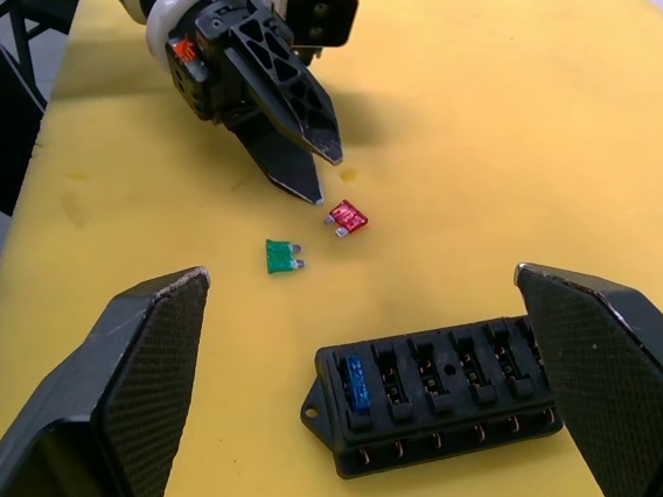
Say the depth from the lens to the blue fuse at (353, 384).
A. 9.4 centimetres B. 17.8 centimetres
B
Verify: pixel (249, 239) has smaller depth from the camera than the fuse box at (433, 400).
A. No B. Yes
A
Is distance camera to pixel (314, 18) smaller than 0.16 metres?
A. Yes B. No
B
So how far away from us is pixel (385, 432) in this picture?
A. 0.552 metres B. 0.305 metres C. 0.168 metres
C
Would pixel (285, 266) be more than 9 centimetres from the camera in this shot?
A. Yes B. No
A
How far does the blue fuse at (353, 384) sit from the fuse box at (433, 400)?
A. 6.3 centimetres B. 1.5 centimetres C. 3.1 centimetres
C
